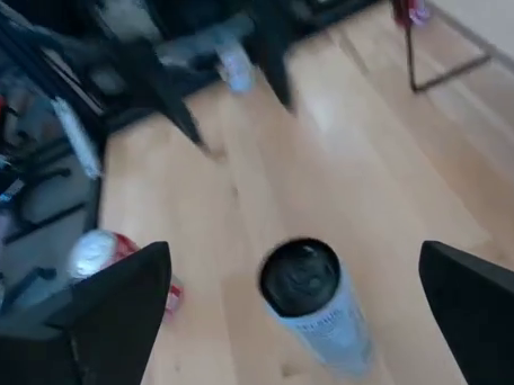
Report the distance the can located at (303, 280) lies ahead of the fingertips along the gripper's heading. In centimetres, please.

~10.1 cm.

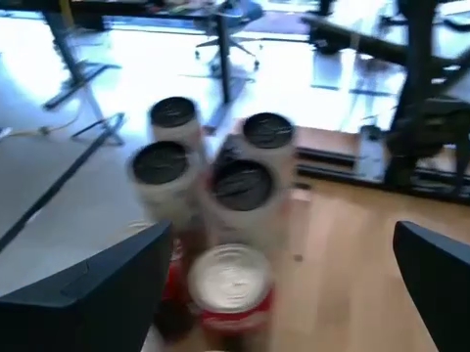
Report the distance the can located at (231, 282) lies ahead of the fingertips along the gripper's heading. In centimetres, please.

~8.5 cm.

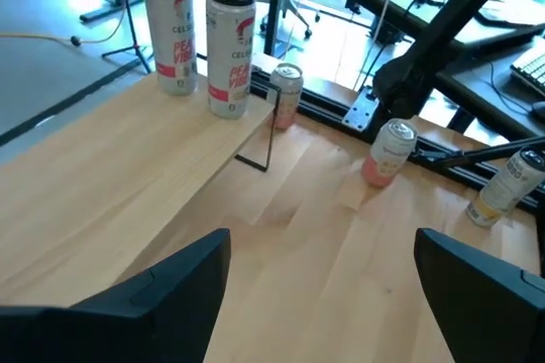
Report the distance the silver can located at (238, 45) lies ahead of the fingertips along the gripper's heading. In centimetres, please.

~31.4 cm.

